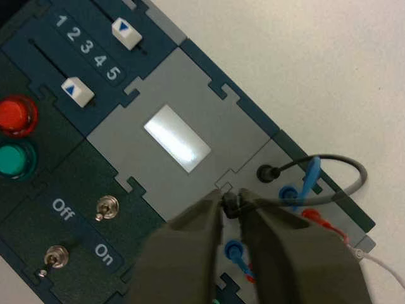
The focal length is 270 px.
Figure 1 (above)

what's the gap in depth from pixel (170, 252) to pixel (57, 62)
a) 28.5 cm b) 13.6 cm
b
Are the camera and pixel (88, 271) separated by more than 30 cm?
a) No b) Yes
a
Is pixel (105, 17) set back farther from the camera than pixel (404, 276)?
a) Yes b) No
b
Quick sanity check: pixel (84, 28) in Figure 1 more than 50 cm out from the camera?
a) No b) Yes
a
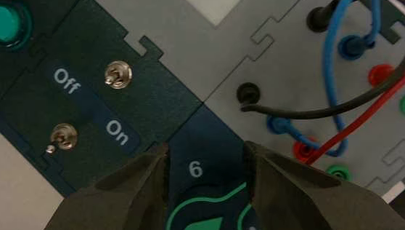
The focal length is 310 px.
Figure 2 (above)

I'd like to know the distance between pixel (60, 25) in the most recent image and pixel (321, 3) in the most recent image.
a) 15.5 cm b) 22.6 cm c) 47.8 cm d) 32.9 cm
a
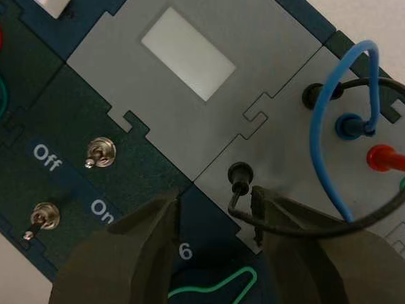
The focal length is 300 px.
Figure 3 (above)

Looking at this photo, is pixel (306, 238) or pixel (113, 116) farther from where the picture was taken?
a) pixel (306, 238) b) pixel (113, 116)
b
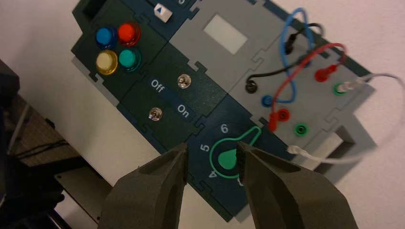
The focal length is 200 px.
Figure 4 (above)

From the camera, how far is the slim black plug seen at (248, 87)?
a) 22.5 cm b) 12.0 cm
a
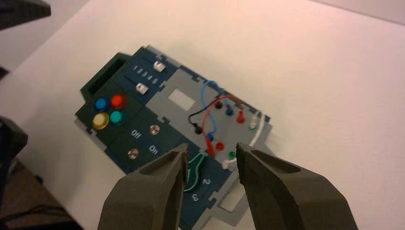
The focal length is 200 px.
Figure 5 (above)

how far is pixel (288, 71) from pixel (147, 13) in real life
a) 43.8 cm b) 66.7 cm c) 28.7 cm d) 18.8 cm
a
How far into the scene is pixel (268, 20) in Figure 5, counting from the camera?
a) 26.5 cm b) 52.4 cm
b
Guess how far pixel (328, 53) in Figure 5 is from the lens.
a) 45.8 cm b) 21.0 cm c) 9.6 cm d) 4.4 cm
a
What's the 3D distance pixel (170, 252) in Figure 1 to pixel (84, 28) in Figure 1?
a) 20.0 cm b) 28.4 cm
a
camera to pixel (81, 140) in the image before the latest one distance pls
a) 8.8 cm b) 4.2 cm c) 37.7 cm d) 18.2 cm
c
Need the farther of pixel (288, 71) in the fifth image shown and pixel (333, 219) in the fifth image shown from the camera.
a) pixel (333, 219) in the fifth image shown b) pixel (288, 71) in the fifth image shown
b
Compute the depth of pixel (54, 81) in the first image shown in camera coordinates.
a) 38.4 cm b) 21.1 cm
b
